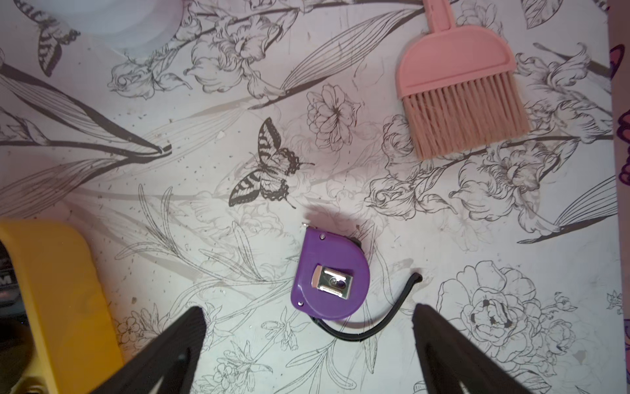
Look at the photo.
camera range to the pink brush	8.8 inches
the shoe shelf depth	Shoe shelf not found
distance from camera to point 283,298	8.6 inches
